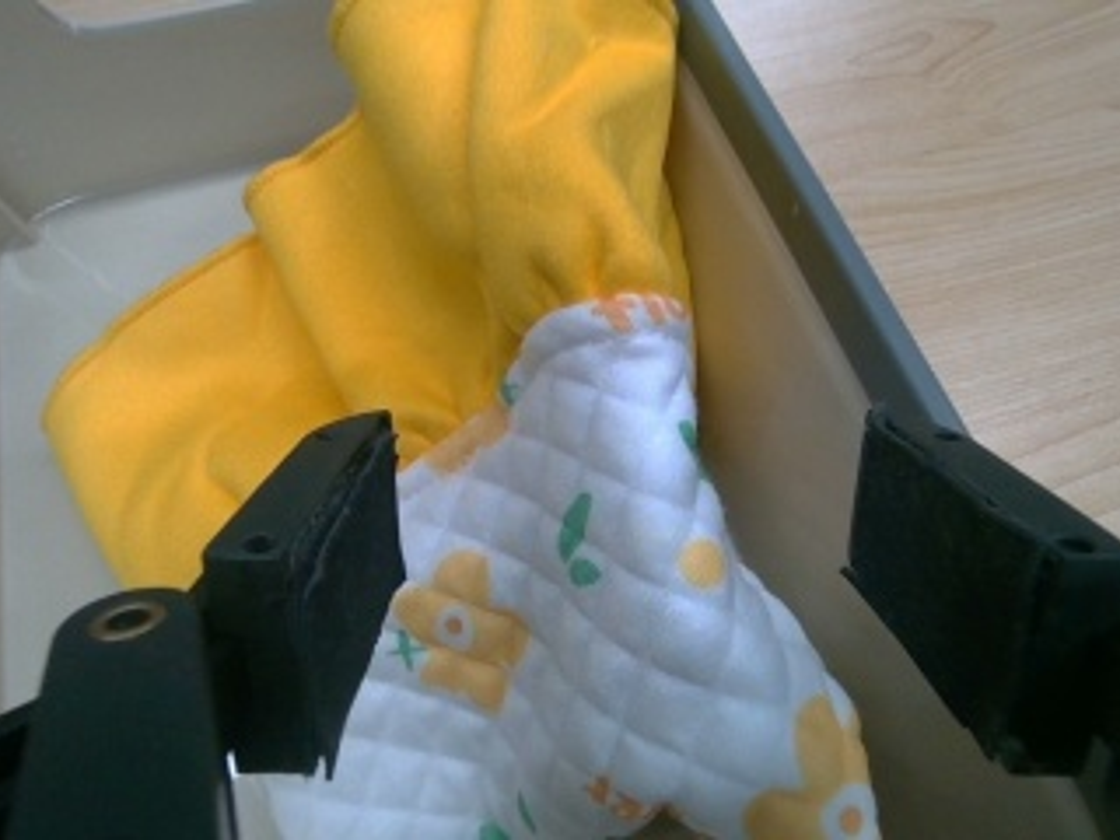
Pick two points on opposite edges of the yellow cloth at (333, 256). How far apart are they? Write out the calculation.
True size ~ 15.9 cm
Edge pixels: (46, 420), (672, 63)
Size in the image = sqrt((672 - 46)**2 + (420 - 63)**2) = 721 px
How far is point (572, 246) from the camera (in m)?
0.115
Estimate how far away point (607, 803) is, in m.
0.116
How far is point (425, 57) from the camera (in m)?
0.133
